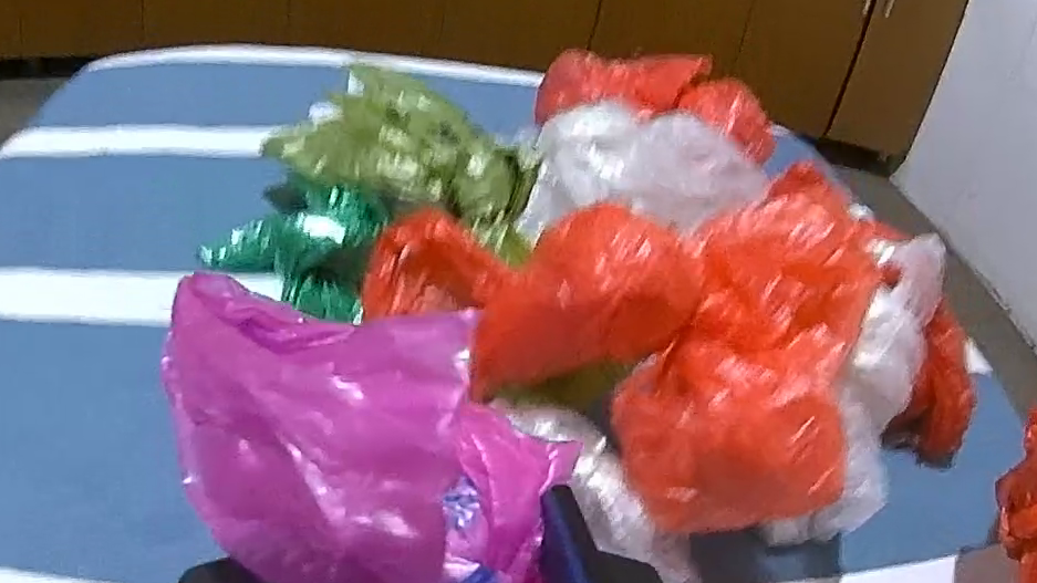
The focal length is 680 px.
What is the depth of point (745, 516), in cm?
15.5
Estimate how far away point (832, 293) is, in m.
0.170
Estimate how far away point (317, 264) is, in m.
0.233
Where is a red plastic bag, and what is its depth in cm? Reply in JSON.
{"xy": [605, 285], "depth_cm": 17.2}
